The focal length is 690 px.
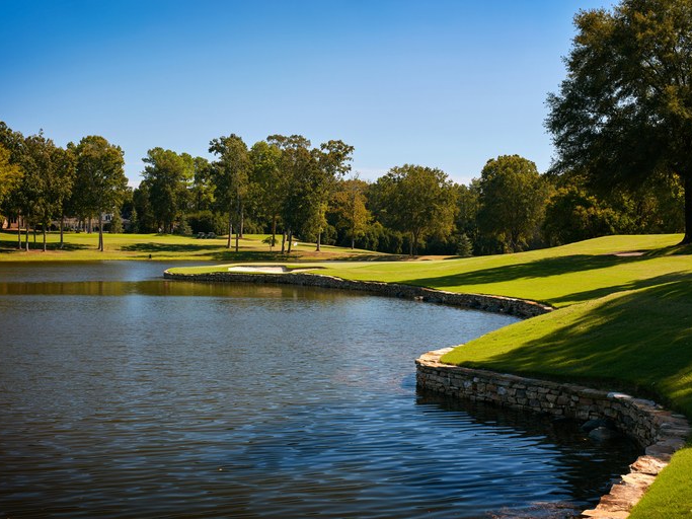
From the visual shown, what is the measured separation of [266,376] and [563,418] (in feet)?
28.0

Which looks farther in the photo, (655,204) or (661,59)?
(655,204)

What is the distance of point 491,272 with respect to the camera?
48.7 m

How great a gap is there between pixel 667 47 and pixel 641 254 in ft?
43.8

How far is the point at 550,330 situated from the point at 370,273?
3703 centimetres

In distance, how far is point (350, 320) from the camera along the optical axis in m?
33.3

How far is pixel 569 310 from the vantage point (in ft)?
75.3

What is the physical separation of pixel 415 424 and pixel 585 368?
14.4 ft

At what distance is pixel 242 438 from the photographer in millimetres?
14298

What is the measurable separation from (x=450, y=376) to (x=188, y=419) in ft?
22.4

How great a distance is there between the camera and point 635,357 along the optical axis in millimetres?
16511

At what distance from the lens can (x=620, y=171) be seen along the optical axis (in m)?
44.3

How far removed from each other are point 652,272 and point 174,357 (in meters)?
26.8

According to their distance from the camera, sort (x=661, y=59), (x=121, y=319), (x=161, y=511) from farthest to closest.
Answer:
(x=661, y=59) → (x=121, y=319) → (x=161, y=511)

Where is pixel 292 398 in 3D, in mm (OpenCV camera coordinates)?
(-1364, 3539, 17595)

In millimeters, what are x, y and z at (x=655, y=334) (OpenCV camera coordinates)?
(7913, 1907, 17729)

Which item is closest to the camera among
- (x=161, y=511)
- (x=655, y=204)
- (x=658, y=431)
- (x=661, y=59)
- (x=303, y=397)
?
(x=161, y=511)

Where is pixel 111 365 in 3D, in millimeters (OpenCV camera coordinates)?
(-7287, 3297, 21568)

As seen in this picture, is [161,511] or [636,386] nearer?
[161,511]

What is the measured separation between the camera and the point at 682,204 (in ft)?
229

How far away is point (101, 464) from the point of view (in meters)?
12.6

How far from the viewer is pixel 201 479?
1174 centimetres

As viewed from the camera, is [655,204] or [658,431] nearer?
[658,431]
